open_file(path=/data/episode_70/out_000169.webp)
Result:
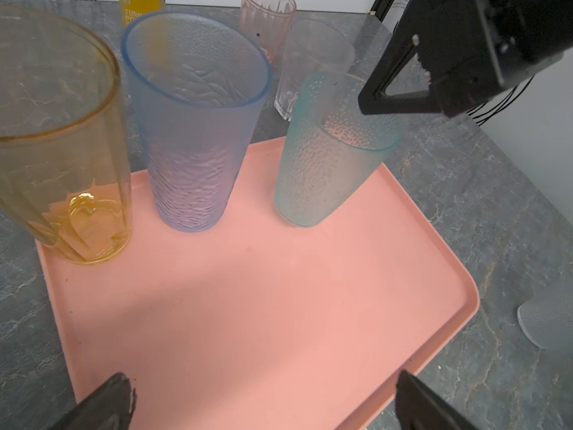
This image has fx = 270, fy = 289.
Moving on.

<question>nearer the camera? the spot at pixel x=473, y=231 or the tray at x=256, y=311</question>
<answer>tray at x=256, y=311</answer>
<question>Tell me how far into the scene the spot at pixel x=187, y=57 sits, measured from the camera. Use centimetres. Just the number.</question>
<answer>18.3</answer>
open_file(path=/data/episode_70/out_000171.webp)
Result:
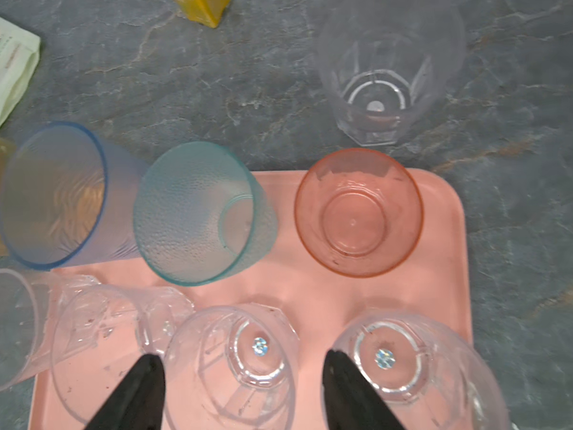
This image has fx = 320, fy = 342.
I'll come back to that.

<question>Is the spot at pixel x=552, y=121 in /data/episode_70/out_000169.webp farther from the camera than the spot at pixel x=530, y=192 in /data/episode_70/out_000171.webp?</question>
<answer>Yep.</answer>
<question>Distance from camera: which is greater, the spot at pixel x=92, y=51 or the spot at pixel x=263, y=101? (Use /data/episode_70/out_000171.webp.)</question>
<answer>spot at pixel x=92, y=51</answer>
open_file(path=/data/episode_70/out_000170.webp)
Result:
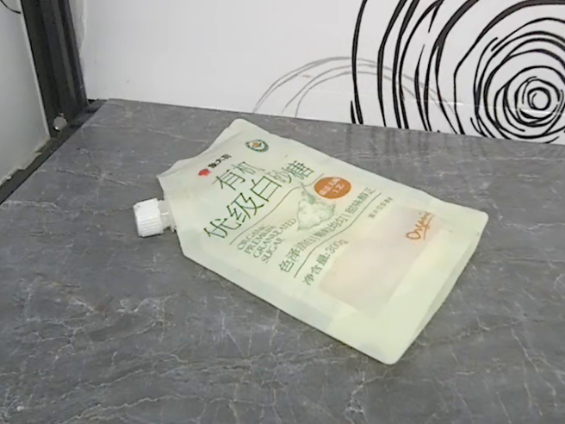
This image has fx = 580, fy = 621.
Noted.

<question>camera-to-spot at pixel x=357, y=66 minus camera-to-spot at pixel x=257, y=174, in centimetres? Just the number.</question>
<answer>12.2</answer>
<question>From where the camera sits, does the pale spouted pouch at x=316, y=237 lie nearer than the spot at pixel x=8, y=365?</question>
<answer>Nope.</answer>
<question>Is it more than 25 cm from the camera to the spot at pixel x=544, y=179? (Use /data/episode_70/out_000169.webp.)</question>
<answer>Yep.</answer>
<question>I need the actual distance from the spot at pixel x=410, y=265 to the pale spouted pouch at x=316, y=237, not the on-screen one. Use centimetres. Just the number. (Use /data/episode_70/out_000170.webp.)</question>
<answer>5.7</answer>
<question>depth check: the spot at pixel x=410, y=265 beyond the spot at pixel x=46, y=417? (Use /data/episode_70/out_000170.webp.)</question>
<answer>Yep.</answer>
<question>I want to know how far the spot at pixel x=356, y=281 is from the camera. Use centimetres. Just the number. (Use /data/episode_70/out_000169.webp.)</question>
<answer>28.7</answer>
